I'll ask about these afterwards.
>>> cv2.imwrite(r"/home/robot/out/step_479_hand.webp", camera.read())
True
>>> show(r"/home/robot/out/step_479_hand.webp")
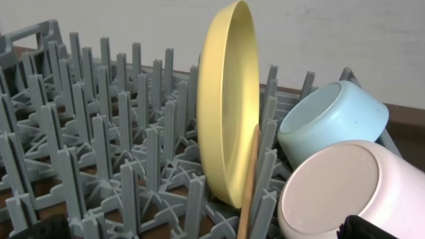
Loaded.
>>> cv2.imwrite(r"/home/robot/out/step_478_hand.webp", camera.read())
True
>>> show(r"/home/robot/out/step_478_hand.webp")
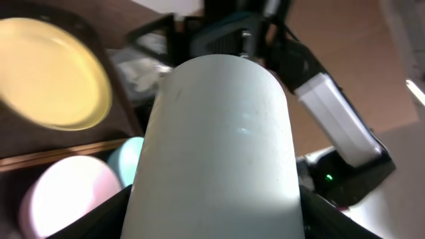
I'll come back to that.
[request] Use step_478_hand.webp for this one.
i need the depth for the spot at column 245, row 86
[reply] 3.6 inches
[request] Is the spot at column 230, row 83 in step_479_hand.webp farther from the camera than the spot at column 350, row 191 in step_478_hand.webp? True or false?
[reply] false
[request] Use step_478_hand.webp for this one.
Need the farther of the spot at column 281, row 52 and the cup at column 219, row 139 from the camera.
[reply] the spot at column 281, row 52
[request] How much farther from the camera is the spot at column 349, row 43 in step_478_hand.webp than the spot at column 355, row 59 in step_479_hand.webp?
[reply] 12.3 inches
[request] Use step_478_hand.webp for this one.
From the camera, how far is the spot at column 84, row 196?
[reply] 12.8 inches
